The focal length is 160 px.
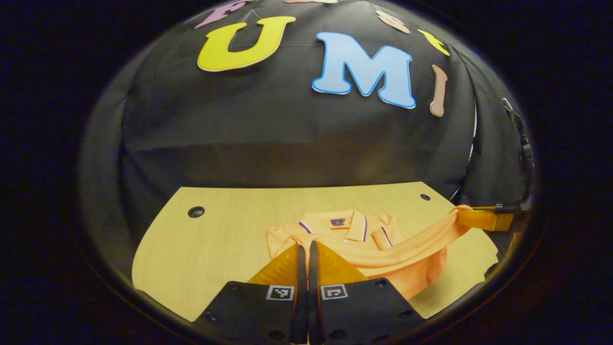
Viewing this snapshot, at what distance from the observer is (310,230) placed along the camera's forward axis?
348 mm

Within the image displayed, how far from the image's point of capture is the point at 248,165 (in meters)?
0.49

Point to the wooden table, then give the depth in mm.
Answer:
[215, 239], 293 mm

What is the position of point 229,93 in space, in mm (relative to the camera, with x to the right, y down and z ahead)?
(-242, -296, 374)

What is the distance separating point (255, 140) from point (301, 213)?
11.39 inches

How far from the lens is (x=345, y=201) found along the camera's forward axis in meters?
0.49

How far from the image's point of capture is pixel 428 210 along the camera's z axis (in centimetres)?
43.7

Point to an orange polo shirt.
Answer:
(383,252)

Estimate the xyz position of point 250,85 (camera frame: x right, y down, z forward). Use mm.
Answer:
(-174, -320, 375)

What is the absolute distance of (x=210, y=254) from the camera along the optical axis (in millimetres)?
249

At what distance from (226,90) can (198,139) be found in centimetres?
20.7

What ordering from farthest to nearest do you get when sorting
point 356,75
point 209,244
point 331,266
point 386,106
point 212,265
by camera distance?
point 386,106 → point 356,75 → point 209,244 → point 212,265 → point 331,266

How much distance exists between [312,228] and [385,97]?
0.53 m

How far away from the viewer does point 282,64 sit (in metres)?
0.36

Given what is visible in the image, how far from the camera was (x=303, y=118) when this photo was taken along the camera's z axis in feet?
1.46

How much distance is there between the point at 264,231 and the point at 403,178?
653 millimetres

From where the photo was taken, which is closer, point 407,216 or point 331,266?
point 331,266

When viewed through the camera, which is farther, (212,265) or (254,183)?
(254,183)

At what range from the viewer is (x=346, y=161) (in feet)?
1.75
